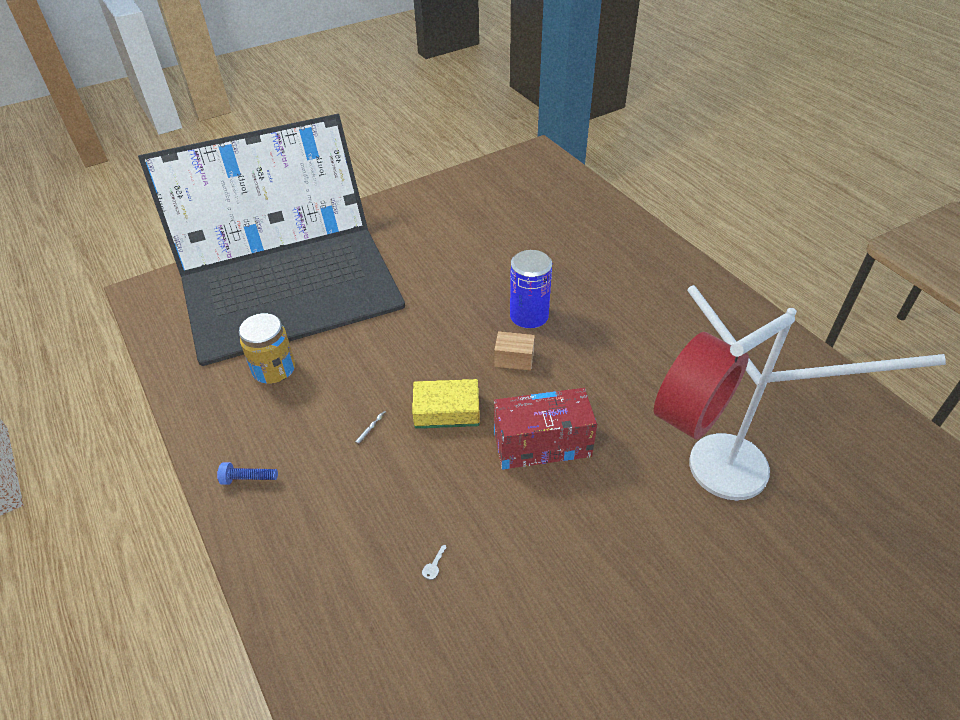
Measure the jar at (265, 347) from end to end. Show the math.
True size ≈ 10.8 cm
Endpoints: (255, 315), (277, 381)
Size in the image = √((277 - 255)² + (381 - 315)²) = 70 px
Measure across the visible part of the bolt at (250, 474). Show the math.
True size ≈ 8.1 cm
Endpoints: (217, 474), (277, 474)
Size in the image = 277 - 217 = 60 px
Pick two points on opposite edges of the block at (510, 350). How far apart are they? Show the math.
True size ≈ 6.0 cm
Endpoints: (495, 349), (533, 352)
Size in the image = √((533 - 495)² + (352 - 349)²) = 38 px
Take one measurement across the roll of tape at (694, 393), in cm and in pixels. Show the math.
True size ≈ 9.9 cm
Endpoints: (675, 426), (725, 342)
Size in the image = √((725 - 675)² + (426 - 342)²) = 98 px
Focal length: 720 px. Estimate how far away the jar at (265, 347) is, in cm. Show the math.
Distance from the camera = focal length × true size / size in the image = 720 × 10.8 / 70 = 111.1 cm
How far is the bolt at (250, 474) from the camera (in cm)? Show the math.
Distance from the camera = focal length × true size / size in the image = 720 × 8.1 / 60 = 97.2 cm
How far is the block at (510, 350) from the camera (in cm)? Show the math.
Distance from the camera = focal length × true size / size in the image = 720 × 6.0 / 38 = 113.7 cm
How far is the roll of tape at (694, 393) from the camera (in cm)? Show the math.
Distance from the camera = focal length × true size / size in the image = 720 × 9.9 / 98 = 72.7 cm
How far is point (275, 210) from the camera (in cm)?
132.5
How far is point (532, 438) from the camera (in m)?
0.97
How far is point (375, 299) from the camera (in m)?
1.25
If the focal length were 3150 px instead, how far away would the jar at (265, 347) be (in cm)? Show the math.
Distance from the camera = focal length × true size / size in the image = 3150 × 10.8 / 70 = 486.0 cm
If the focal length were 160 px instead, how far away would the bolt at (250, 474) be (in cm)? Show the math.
Distance from the camera = focal length × true size / size in the image = 160 × 8.1 / 60 = 21.6 cm
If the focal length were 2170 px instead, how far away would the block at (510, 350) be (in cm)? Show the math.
Distance from the camera = focal length × true size / size in the image = 2170 × 6.0 / 38 = 342.6 cm
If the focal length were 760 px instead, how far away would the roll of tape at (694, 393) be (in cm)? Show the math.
Distance from the camera = focal length × true size / size in the image = 760 × 9.9 / 98 = 76.8 cm
